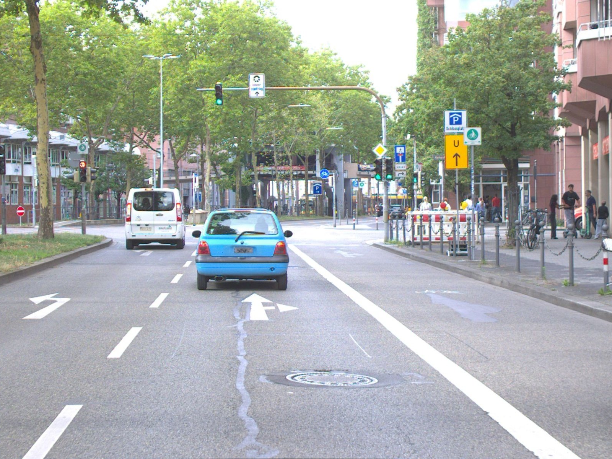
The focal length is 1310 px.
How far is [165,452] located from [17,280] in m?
15.9

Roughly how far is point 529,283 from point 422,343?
9.11m

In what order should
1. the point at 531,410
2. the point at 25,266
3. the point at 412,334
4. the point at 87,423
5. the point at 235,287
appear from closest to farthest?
the point at 87,423
the point at 531,410
the point at 412,334
the point at 235,287
the point at 25,266

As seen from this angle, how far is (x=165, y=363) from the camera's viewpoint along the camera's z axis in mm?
11893

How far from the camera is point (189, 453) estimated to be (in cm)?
783

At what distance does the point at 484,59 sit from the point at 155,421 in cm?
3154

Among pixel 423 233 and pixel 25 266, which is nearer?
pixel 25 266

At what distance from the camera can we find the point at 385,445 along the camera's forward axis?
8.30 m

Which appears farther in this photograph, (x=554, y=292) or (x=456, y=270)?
(x=456, y=270)

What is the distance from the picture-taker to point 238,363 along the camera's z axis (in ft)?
39.2

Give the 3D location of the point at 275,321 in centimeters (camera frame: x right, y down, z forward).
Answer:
(-37, 111, 1602)

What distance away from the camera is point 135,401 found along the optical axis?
9.72 m

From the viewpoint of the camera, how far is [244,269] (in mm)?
21372

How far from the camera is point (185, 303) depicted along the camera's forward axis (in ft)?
60.5

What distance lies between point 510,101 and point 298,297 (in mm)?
18686

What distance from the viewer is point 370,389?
34.1ft

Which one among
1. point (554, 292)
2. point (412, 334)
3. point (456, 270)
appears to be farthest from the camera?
point (456, 270)

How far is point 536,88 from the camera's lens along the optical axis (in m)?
37.2

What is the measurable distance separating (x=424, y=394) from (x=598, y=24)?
32.0 meters

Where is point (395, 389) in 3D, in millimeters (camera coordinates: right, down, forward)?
(715, 1276, 10515)

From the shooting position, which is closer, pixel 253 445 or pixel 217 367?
pixel 253 445

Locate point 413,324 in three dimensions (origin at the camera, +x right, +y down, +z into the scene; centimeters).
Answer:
(130, 115, 1586)

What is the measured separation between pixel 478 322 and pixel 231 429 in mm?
8132
